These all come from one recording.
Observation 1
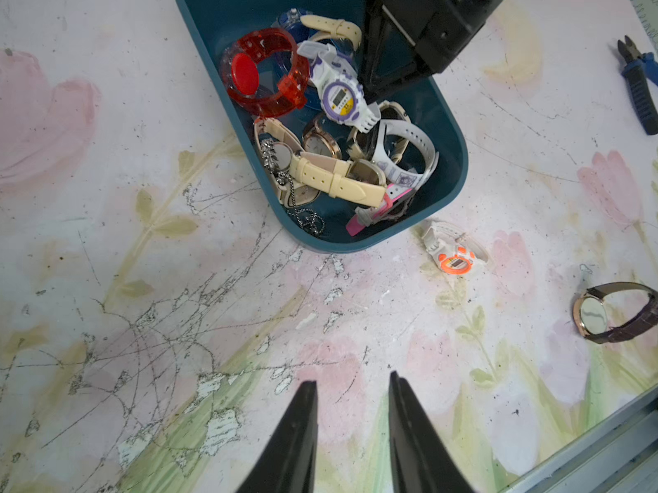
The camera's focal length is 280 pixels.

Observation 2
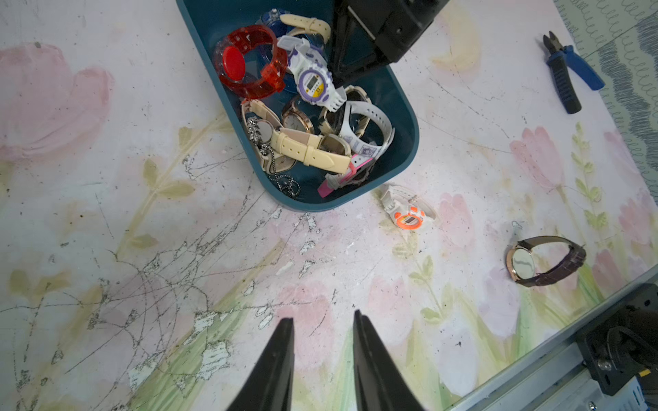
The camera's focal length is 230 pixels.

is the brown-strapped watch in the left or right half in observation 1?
right

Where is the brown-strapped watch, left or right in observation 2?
right

